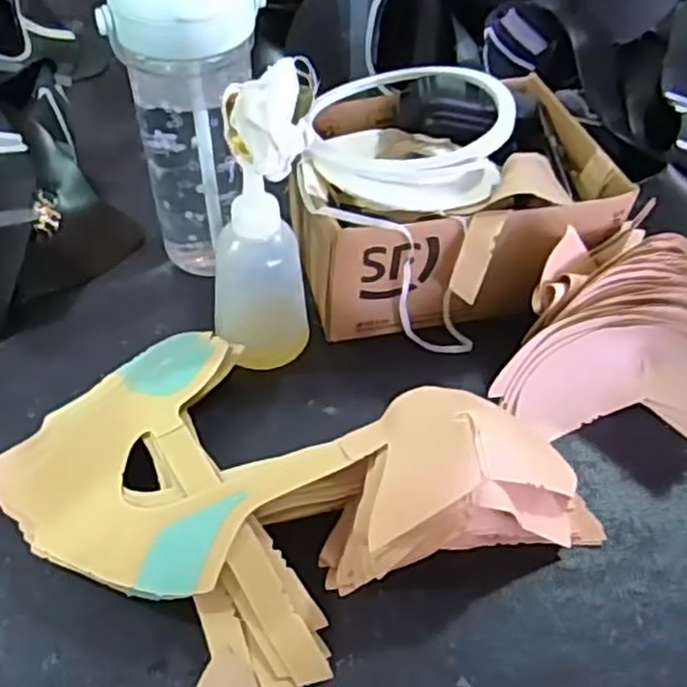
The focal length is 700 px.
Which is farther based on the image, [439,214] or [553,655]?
[439,214]

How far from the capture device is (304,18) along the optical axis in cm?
64.6

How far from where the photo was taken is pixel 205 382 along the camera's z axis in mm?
438

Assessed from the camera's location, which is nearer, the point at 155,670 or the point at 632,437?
the point at 155,670

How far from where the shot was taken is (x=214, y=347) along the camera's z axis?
1.517ft

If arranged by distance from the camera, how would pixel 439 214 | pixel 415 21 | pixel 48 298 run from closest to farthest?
pixel 439 214, pixel 48 298, pixel 415 21

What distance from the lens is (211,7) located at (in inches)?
16.29

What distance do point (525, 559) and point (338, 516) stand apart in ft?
0.364

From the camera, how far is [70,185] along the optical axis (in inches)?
24.20

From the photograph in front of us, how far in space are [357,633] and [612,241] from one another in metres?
0.308

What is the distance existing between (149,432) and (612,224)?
13.11 inches

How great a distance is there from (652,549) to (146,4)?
1.415 feet

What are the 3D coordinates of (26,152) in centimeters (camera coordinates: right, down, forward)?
(-26.5, -15.8, 57.9)

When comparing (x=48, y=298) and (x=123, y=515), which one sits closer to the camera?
(x=123, y=515)

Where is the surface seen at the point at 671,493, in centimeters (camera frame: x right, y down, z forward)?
(20.0, 9.4, 43.8)

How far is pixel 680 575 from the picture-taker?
404 mm

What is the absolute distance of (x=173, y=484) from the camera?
15.04 inches

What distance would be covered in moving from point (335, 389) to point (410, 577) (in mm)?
144

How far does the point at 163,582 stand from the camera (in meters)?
0.350

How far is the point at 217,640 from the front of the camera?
1.143 ft

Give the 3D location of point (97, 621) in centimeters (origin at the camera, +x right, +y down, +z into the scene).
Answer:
(-13.5, 15.3, 36.3)

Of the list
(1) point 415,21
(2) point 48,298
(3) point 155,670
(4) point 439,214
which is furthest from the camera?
(1) point 415,21

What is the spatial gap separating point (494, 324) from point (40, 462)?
328mm
